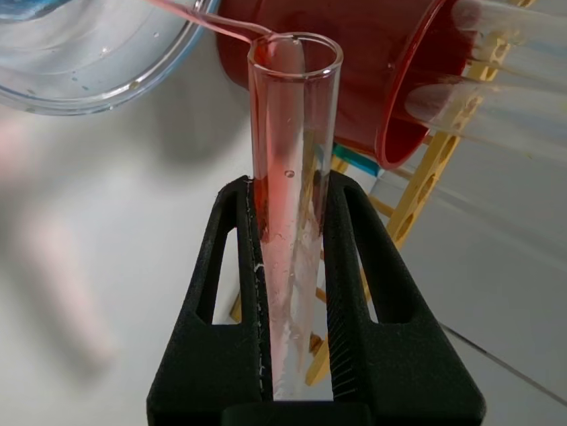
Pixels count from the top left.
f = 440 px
[INFO] nearer of point (76,297) and point (217,364): Point (217,364).
[INFO] nearer of the container at (88,89) and point (248,118): The container at (88,89).
[INFO] nearer of point (184,289) and point (511,31): Point (511,31).
[INFO] nearer of point (54,6) and point (376,351): Point (376,351).
[INFO] Euclidean distance the container at (88,89) to point (248,118): 14 centimetres.
